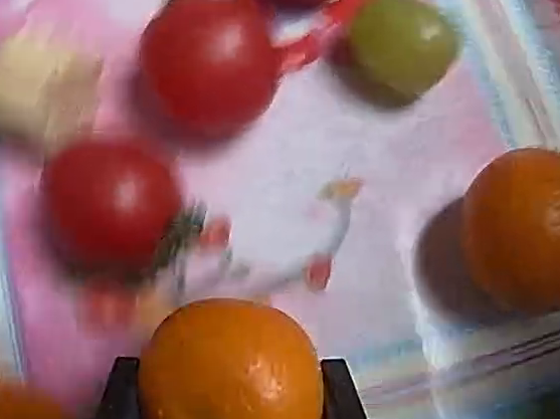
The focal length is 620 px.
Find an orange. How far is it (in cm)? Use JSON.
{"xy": [228, 377], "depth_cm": 9.8}
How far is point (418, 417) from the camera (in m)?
0.125
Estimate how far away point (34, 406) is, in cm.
10.9
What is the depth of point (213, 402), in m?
0.098
